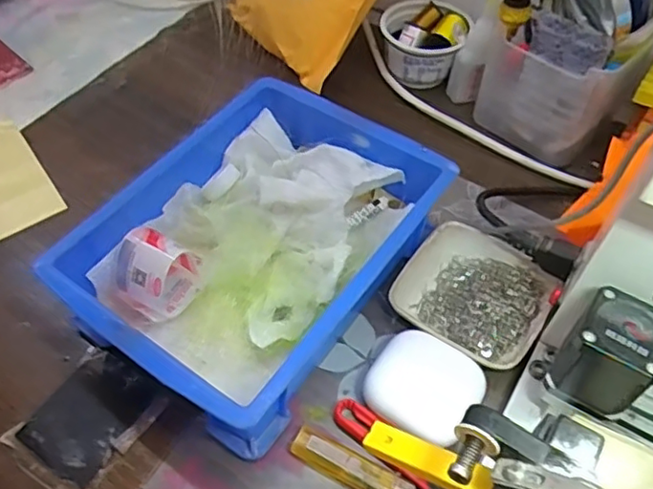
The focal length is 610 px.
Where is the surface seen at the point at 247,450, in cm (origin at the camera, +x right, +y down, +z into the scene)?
(-4.9, 12.7, 37.4)

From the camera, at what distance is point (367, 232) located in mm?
472

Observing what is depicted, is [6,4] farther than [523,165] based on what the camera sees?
Yes

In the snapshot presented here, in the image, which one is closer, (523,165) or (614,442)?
(614,442)

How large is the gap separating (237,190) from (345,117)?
0.329 feet

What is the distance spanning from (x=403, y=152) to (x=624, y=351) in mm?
205

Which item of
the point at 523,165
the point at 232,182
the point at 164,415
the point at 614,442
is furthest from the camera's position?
the point at 523,165

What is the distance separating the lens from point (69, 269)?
1.281ft

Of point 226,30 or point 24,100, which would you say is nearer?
point 24,100

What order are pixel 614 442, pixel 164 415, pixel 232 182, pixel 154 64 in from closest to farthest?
pixel 614 442 → pixel 164 415 → pixel 232 182 → pixel 154 64

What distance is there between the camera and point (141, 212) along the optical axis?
425 mm

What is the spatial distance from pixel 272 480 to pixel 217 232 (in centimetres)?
17.7

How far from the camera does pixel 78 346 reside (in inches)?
16.68

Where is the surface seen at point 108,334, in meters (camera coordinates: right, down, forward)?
(-0.128, 0.053, 0.349)

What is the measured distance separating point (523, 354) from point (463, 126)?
0.787 feet

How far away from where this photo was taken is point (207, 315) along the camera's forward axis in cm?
41.3

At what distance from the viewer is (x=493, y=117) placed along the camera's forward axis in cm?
55.8

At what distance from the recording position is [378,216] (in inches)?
18.50

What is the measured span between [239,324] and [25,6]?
0.496 meters

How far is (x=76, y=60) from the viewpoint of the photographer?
60.1 centimetres

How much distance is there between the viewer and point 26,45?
2.034ft

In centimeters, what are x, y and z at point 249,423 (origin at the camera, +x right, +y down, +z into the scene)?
(-4.1, 9.5, 32.1)

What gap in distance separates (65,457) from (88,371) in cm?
6.2
